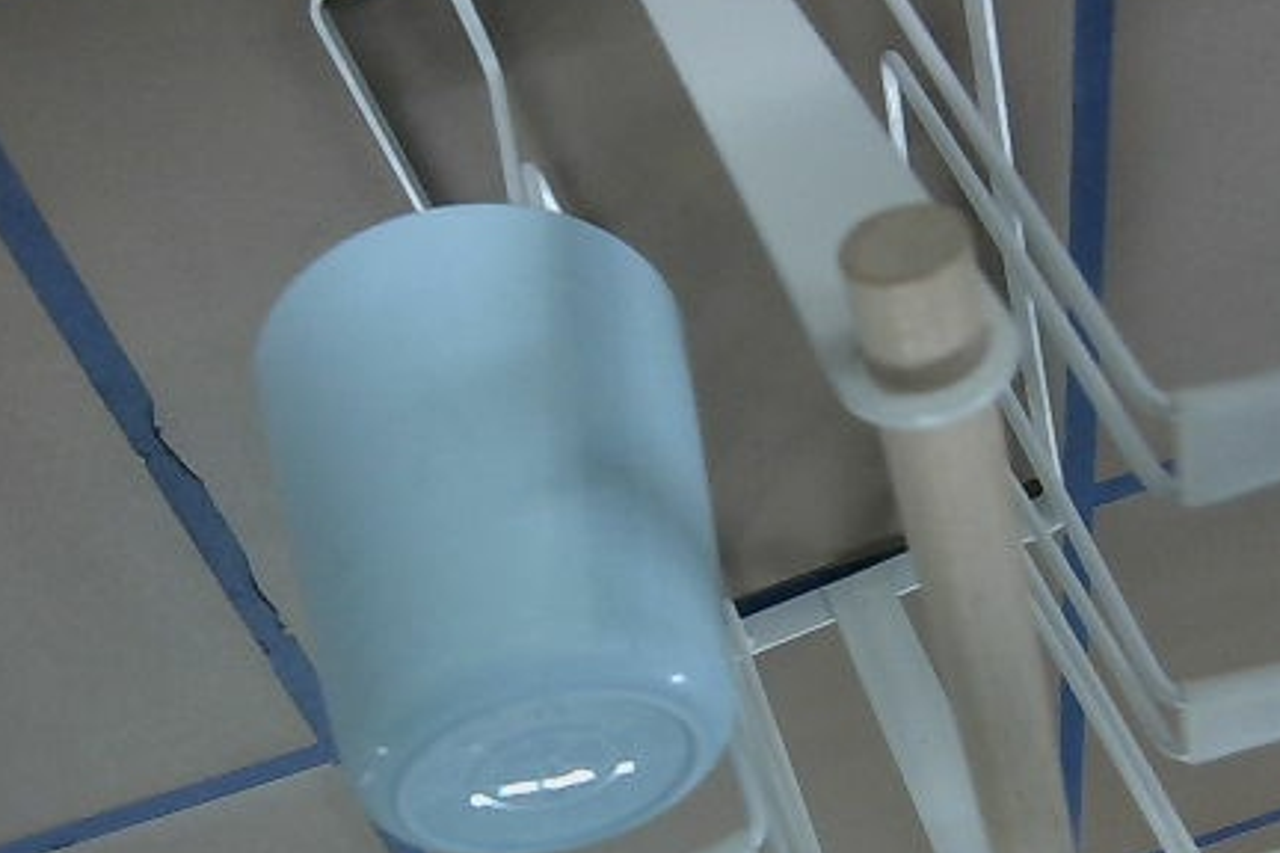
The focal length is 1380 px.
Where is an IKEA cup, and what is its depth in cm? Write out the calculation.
Position in the image: (475, 374)
Edge pixels: (442, 208), (558, 849)
Apparent size = √((558 − 442)² + (849 − 208)²) = 651 px
Actual size ≈ 9.6 cm
Distance = focal length × actual size / apparent size = 1380 × 9.6 / 651 = 20.4 cm
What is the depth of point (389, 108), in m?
0.289
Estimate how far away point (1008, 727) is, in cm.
18.8
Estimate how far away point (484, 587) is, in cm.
17.9
